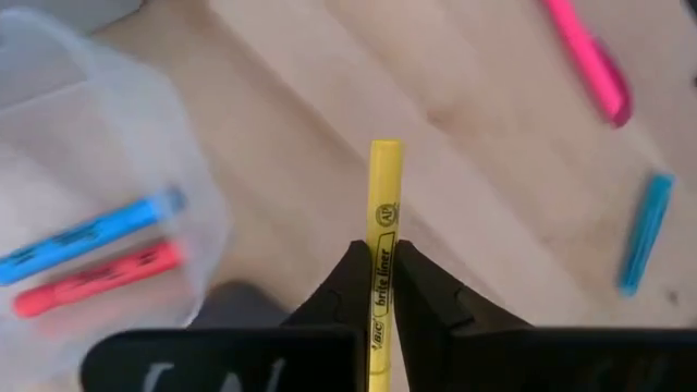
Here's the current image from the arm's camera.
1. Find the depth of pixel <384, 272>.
Approx. 100 millimetres.
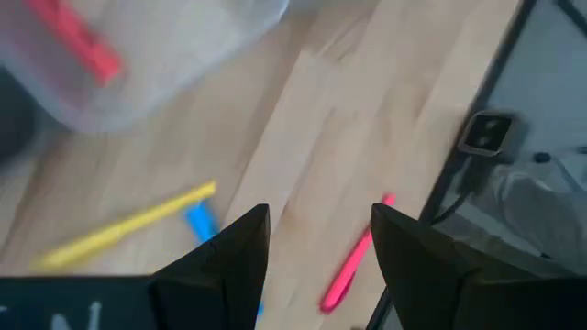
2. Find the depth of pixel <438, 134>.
Approx. 315 millimetres.
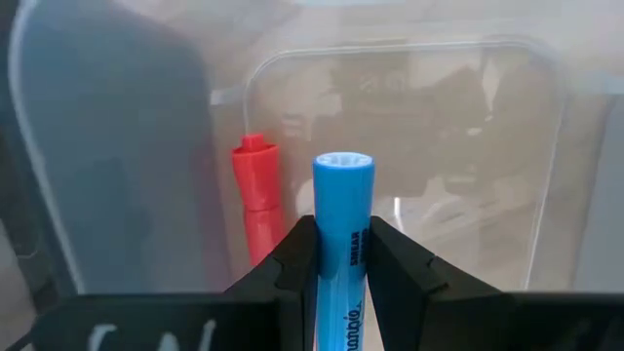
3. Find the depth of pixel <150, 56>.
Approx. 127 millimetres.
